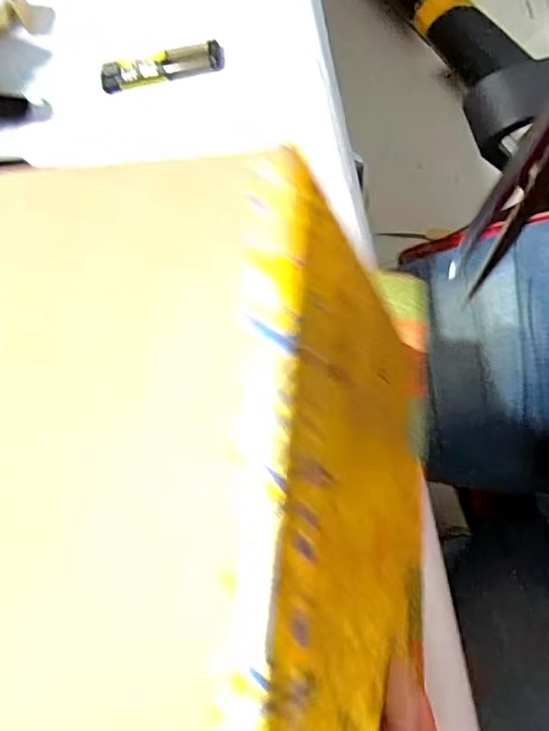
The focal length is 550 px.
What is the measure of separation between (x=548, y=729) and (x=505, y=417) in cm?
20.9

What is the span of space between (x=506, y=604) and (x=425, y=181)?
33.62 inches

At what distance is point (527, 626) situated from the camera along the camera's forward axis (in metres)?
0.402

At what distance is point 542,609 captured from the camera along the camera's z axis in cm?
40.3

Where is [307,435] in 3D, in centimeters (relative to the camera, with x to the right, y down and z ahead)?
(0.9, 1.4, 11.7)

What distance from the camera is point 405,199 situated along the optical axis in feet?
3.457

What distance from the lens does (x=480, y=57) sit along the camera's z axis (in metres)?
1.031

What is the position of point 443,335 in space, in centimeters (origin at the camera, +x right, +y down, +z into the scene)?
(13.5, -2.4, 40.7)

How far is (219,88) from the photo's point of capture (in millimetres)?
377

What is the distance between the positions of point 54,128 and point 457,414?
1.170 feet

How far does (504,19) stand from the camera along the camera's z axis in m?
1.048

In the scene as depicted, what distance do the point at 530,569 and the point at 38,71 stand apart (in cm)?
52.4

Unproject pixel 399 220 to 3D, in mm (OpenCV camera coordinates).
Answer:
(265, -296, 1069)

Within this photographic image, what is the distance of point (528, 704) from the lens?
0.372 meters

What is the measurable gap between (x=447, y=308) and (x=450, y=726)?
0.881ft

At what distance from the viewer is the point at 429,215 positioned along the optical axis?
106.1cm

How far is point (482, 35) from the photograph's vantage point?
1020mm
